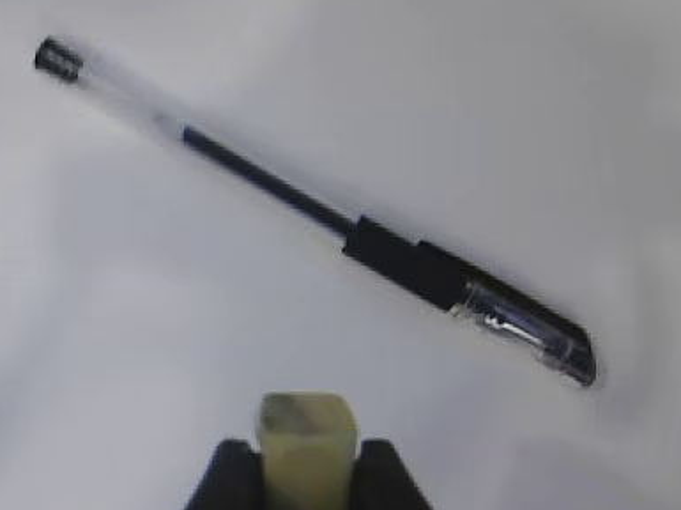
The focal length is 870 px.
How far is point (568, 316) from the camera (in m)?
0.21
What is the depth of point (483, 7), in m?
0.21
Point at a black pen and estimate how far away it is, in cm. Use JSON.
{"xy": [443, 280], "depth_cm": 20.6}
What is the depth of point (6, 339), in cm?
20.5
